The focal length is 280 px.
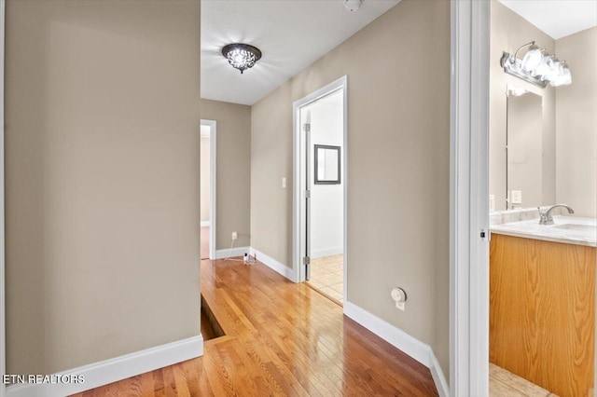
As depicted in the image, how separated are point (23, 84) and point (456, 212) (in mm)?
2250

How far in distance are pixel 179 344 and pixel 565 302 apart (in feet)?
7.44

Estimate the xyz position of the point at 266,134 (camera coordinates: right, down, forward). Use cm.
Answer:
(-46, -92, 401)

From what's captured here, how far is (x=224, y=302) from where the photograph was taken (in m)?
2.71

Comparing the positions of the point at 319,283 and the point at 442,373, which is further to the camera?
the point at 319,283

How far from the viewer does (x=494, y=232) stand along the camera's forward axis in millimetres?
1813

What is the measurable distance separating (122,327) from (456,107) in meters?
2.19

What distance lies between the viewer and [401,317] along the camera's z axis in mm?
1938

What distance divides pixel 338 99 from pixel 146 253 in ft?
11.7

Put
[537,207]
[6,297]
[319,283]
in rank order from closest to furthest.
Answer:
[6,297] < [537,207] < [319,283]

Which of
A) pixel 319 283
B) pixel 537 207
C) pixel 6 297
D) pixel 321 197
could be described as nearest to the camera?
pixel 6 297

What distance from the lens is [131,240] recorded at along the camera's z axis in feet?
5.48

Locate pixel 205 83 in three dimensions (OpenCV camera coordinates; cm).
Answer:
(-117, -146, 351)

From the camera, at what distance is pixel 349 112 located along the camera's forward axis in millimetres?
2416

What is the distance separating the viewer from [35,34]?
1435 mm

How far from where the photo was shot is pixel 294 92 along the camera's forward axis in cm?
329

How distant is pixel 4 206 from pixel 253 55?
7.09 feet

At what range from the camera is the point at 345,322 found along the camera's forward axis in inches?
91.2

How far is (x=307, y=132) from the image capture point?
10.8ft

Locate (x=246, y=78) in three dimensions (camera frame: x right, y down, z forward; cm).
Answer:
(-63, -146, 338)

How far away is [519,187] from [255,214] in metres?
3.27

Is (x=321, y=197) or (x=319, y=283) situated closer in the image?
(x=319, y=283)
